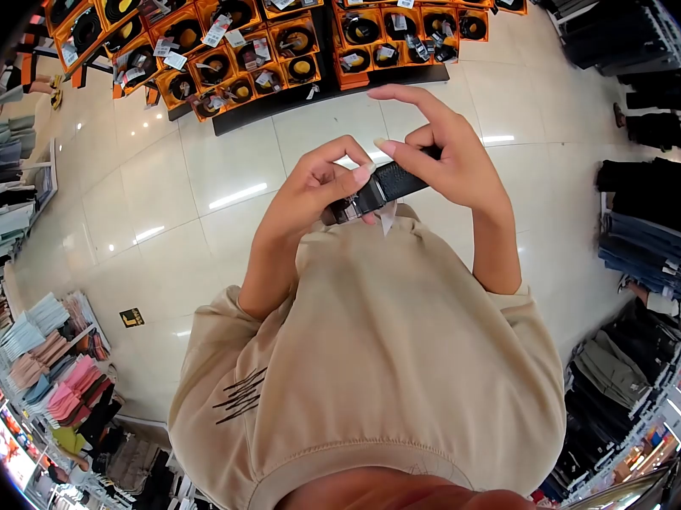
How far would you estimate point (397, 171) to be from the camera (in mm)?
241

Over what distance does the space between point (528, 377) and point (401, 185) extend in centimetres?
25.5

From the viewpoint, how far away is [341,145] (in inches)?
9.08

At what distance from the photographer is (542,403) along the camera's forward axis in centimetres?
18.3

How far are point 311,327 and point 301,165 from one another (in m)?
0.164

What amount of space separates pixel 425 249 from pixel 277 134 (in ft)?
3.830

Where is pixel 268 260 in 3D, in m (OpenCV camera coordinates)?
(-0.080, 0.006, 0.286)

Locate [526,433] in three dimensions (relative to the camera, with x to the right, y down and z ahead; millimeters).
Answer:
(178, 171, 160)

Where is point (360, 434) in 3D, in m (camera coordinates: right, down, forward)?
(0.015, 0.139, 0.169)

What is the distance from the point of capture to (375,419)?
0.182 meters

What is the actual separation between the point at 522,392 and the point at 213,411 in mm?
311

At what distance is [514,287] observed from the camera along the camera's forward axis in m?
0.313

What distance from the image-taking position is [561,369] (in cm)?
21.7

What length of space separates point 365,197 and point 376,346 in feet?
0.495

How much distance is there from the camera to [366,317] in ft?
0.963

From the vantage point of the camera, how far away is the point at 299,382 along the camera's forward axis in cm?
20.9

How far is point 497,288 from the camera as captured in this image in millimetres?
316
